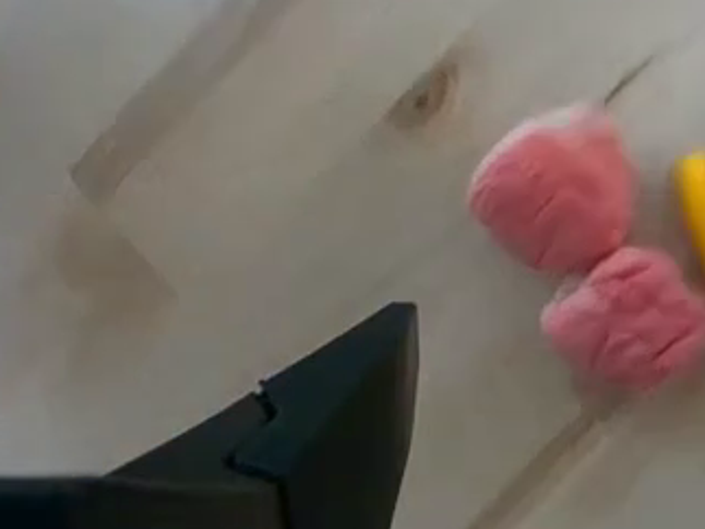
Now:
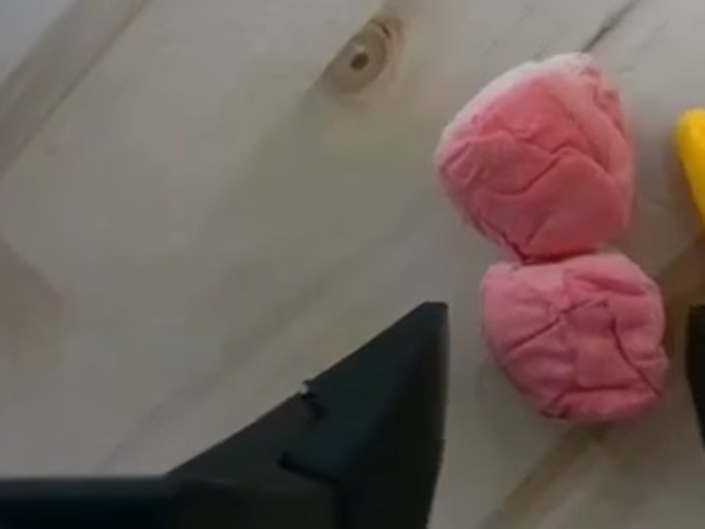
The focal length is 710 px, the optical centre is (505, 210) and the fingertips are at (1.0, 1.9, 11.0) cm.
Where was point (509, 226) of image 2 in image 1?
[523, 248]
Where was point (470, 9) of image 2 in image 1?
[513, 63]
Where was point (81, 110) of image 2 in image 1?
[190, 132]
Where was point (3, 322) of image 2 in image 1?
[118, 306]
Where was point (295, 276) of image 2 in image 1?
[358, 277]
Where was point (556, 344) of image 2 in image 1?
[579, 331]
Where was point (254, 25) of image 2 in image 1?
[335, 69]
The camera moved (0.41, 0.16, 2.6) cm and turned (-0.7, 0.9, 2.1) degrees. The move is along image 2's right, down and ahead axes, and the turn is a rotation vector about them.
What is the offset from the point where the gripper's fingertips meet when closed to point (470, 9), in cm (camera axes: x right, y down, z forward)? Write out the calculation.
Match in image 1: (513, 63)
Lens distortion: small
Corrected for the turn = (513, 63) rotated by (0.7, -0.9, -2.1) degrees = (496, 54)
Parallax in y = 54 - 9 = 45 px
Pixels from centre = 54 - 210 = -156 px
Depth = (focal length * move down - pixels from centre * move ahead) / parallax = (710 * 0.16 - (-156) * 2.6) / 45 = (113.6 - (-405.6)) / 45 = 519.2 / 45 = 11.5 cm
Right of the camera = (x - centre x) * depth / focal length = (470 - 505) * 11.5 / 710 = -0.6 cm
Down from the camera = (y - centre y) * depth / focal length = (9 - 210) * 11.5 / 710 = -3.3 cm
Offset = (right, down, depth) - fingertips = (-0.6, -3.3, 11.5) - (1.0, 1.9, 11.0) = (-1.6, -5.2, 0.5) cm
Between the fingers? no
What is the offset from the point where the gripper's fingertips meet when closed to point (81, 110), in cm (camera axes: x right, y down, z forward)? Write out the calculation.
Match in image 1: (190, 132)
Lens distortion: small
Corrected for the turn = (190, 132) rotated by (0.7, -0.9, -2.1) degrees = (173, 135)
Parallax in x = 173 - 81 = 92 px
Pixels from centre = 173 - 505 = -332 px
Depth = (focal length * move right - pixels from centre * move ahead) / parallax = (710 * 0.41 - (-332) * 2.6) / 92 = (291.1 - (-863.2)) / 92 = 1154.3 / 92 = 12.5 cm
Right of the camera = (x - centre x) * depth / focal length = (81 - 505) * 12.5 / 710 = -7.5 cm
Down from the camera = (y - centre y) * depth / focal length = (110 - 210) * 12.5 / 710 = -1.8 cm
Offset = (right, down, depth) - fingertips = (-7.5, -1.8, 12.5) - (1.0, 1.9, 11.0) = (-8.5, -3.7, 1.5) cm
Between the fingers? no
